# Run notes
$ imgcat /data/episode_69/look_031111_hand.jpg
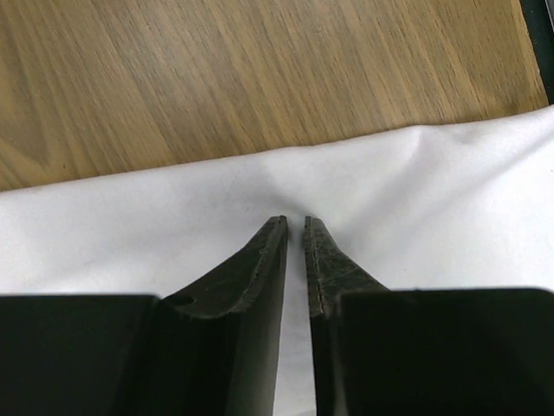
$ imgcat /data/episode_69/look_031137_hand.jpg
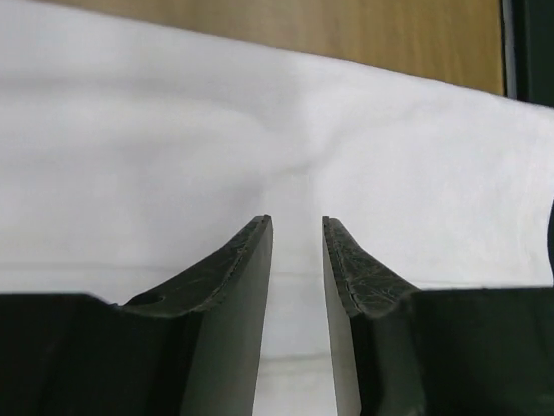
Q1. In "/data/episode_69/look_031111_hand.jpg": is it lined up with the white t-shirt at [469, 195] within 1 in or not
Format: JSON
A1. {"answer": false}

